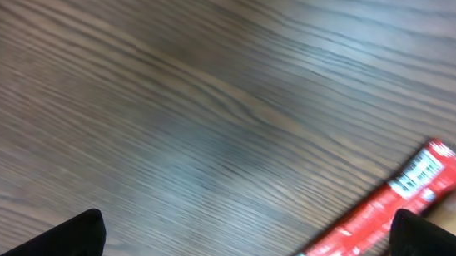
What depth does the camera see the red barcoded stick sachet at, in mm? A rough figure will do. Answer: 179 mm
